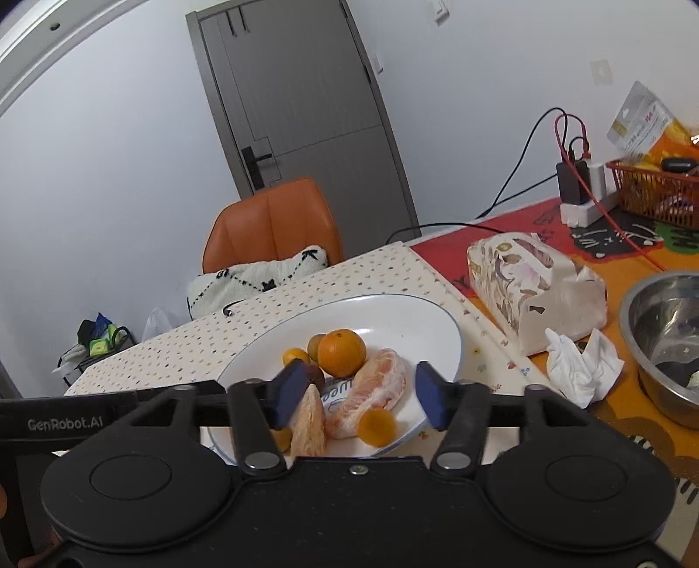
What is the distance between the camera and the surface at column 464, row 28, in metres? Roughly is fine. The surface at column 464, row 28 sits about 0.70 m away.
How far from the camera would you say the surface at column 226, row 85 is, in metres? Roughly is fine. Depth: 1.35 m.
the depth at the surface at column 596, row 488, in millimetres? Roughly 39 mm.
